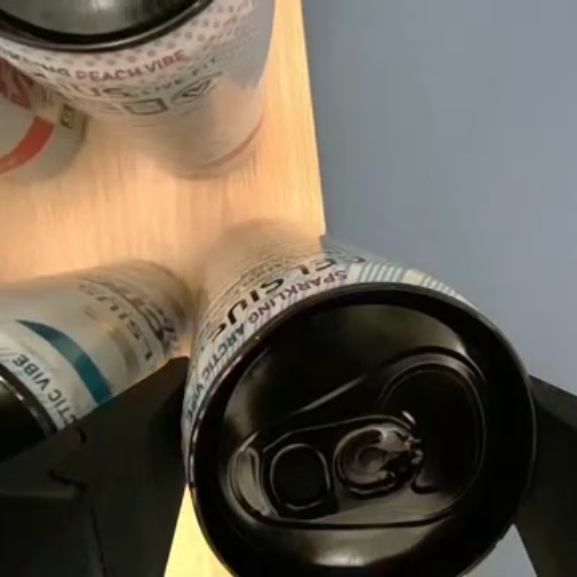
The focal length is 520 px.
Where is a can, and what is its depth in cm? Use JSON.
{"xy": [358, 409], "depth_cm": 8.2}
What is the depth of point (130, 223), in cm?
23.6
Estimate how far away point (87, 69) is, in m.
0.08
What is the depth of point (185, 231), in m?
0.24
